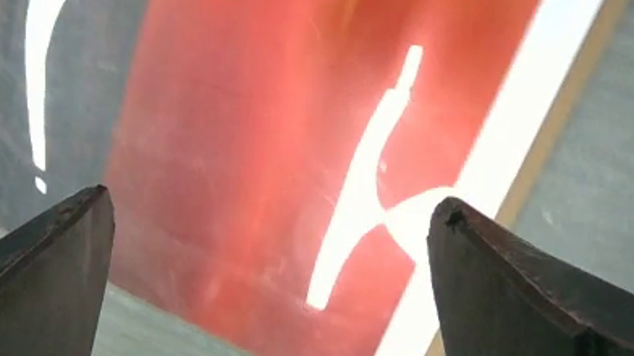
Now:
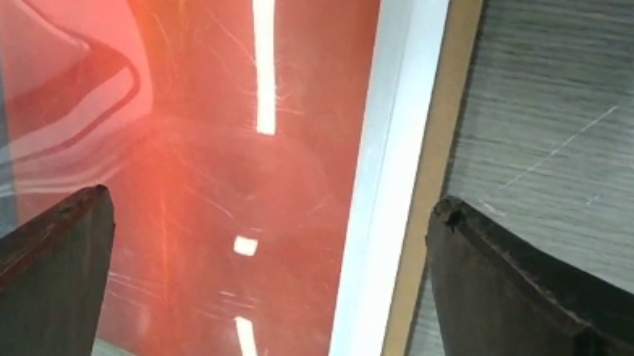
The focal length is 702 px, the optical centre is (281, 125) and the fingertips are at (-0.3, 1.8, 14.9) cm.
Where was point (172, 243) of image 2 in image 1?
[262, 221]
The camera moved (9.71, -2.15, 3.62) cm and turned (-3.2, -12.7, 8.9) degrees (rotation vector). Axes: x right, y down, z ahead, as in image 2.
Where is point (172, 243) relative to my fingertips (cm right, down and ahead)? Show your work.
Same point in image 1: (262, 221)
Lens distortion: small
Corrected for the turn = (262, 221) rotated by (3.2, 12.7, -8.9) degrees = (431, 172)
Disparity in x = 431 − 172 = 259 px
Pixels from centre = 431 − 281 = 150 px
Depth = (focal length × move right − pixels from centre × move ahead) ÷ disparity = (702 × 9.71 − 150 × 3.62) ÷ 259 = (6816.42 − 543) ÷ 259 = 6273.42 ÷ 259 = 24.2 cm
Right of the camera = (x − centre x) × depth ÷ focal length = (172 − 281) × 24.2 ÷ 702 = -3.8 cm
Down from the camera = (y − centre y) × depth ÷ focal length = (243 − 125) × 24.2 ÷ 702 = 4.1 cm
From the fingertips = (right, down, depth) − fingertips = (-3.8, 4.1, 24.2) − (-0.3, 1.8, 14.9) = (-3.5, 2.3, 9.3) cm
Is that point where the fingertips would close? no
